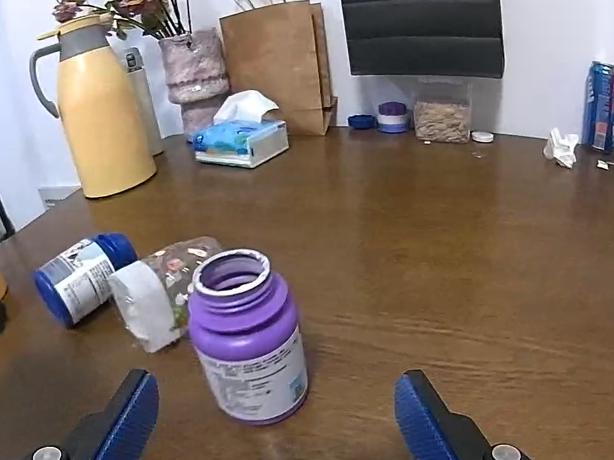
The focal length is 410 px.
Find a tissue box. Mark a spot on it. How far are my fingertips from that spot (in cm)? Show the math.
Where the fingertips would meet: pixel (280, 376), depth ≈ 12.9 cm
Tissue box: pixel (233, 141), depth ≈ 60.7 cm
Forward = object depth - fingertip depth = 60.7 - 12.9 = 47.8 cm
Right of the fingertips ≈ -6.8 cm
Down from the fingertips ≈ -22.8 cm
Distance = √(forward² + right² + down²) = √(47.8² + (-6.8)² + (-22.8)²) = 53.4 cm
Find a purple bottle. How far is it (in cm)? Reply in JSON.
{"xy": [244, 329], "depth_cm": 19.8}
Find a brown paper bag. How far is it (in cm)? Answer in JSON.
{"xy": [277, 43], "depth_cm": 67.2}
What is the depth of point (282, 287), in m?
0.217
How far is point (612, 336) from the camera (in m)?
0.232
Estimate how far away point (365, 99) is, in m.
0.728
